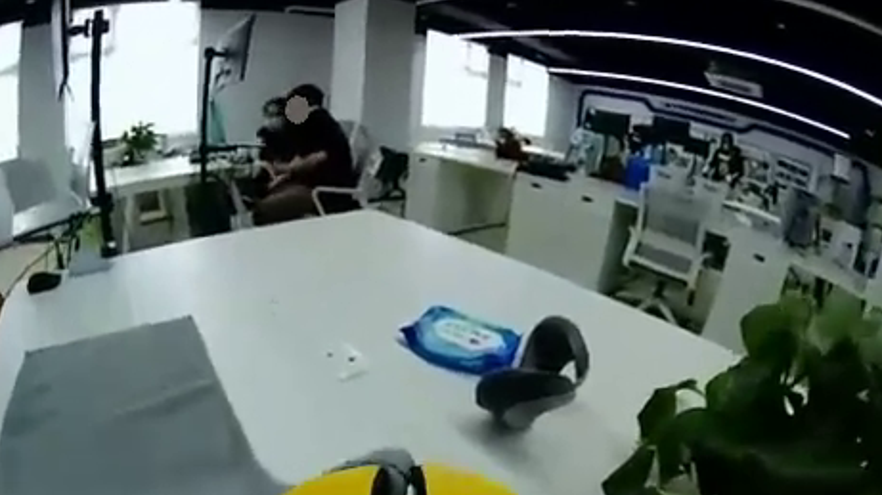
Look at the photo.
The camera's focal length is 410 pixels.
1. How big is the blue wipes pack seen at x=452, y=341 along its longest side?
About 16.1 centimeters.
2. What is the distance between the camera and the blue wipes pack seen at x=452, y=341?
Roughly 59.5 centimeters from the viewpoint.
